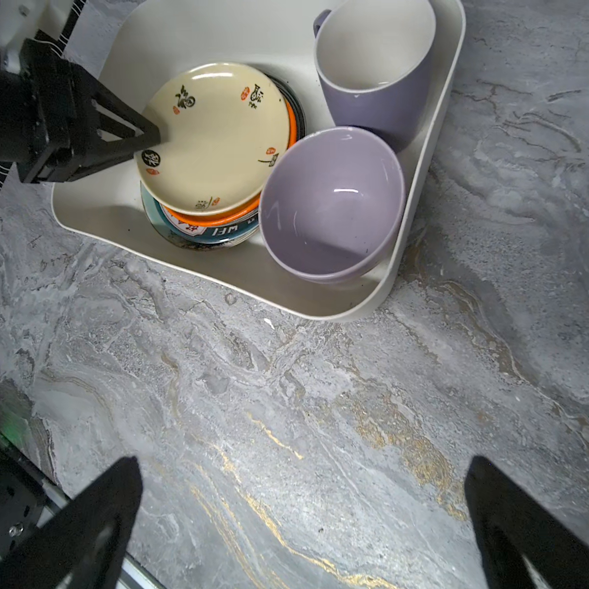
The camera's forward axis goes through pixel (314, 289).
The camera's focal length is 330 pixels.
1. Taking the point where the gripper's fingers meet when closed as the origin, give the x, y, z location of the lavender mug in millimetres along the camera axes, x right, y down, z forward.
60, -243, 177
